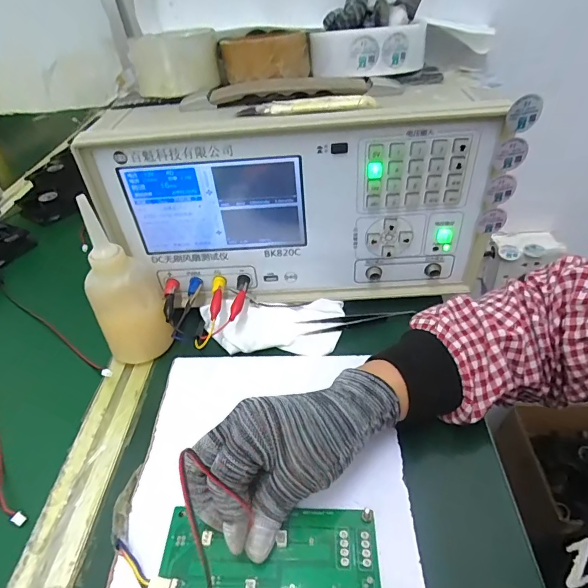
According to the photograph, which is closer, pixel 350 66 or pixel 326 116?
pixel 326 116

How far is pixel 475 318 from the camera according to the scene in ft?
1.073

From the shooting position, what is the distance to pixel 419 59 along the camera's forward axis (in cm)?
38.1

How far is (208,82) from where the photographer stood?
38.7 centimetres

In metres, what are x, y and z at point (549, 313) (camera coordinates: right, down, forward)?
(0.201, 0.015, 0.324)

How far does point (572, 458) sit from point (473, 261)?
0.711 m

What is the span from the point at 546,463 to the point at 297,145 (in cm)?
90.6

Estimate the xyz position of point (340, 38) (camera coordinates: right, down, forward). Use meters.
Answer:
(0.041, -0.225, 0.363)

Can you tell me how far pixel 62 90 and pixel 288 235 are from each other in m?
0.350

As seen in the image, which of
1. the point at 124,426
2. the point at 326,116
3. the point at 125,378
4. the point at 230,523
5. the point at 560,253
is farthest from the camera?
the point at 560,253

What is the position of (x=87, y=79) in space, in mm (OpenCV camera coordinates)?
(-246, -255, 490)

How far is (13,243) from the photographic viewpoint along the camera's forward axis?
0.575 metres

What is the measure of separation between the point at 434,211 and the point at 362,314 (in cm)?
12.0

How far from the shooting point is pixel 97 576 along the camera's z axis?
0.909 ft

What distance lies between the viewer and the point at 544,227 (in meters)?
0.618

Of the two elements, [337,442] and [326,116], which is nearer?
[337,442]

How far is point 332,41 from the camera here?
1.203 ft

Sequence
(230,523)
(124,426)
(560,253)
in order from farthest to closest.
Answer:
(560,253) > (124,426) > (230,523)

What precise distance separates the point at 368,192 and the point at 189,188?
15.8 cm

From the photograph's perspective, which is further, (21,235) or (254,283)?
(21,235)

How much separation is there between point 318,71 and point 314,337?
0.254 metres

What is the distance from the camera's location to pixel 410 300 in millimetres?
429

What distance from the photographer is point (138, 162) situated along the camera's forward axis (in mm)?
347
